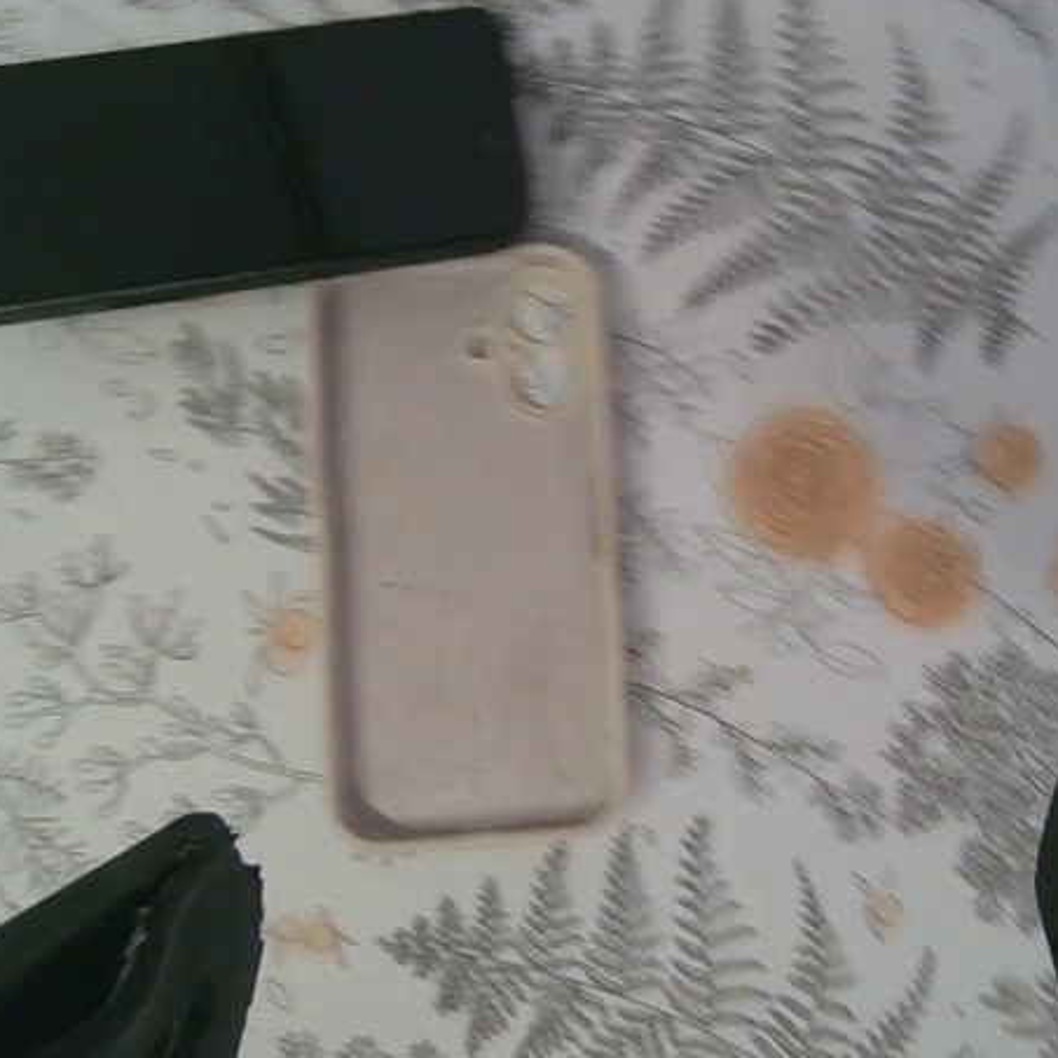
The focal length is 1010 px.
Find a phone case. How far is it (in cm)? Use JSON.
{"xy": [464, 455], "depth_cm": 26.3}
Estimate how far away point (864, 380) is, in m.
0.27
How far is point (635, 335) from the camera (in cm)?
26.9
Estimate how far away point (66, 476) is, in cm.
25.9
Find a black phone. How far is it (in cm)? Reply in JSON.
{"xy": [293, 155], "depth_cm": 25.4}
